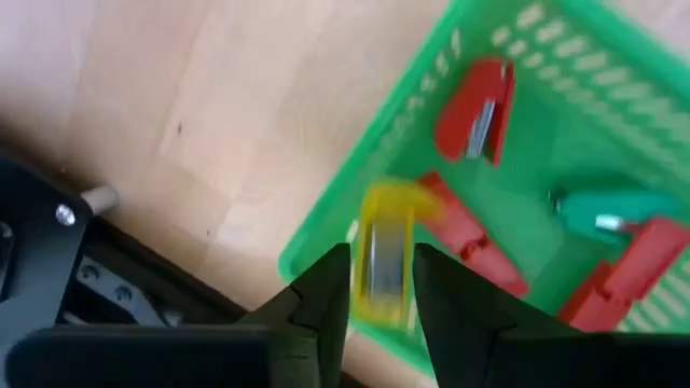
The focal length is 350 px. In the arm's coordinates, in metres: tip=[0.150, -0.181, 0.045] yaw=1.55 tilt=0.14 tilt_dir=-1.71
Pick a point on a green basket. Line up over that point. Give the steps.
Green basket: at (432, 97)
Where the gripper would land: (380, 258)
Gap right in the picture ≈ 0.017 m
Gap up in the picture ≈ 0.045 m
Picture right, in the arm's axes = (cos(yaw), sin(yaw)) = (cos(1.55), sin(1.55)) = (0.021, 1.000)
Picture up, in the arm's axes = (-sin(yaw), cos(yaw)) = (-1.000, 0.021)
Move = gap right · picture right + gap up · picture up = 0.017 · (0.021, 1.000) + 0.045 · (-1.000, 0.021) = (-0.045, 0.018) m
New position = tip + move = (0.150, -0.181) + (-0.045, 0.018) = (0.105, -0.163) m
Distance to move = √((-0.045)² + 0.018²) = 0.048 m
Already lined up (within 0.02 m)? 0.048 ≥ 0.02, so no
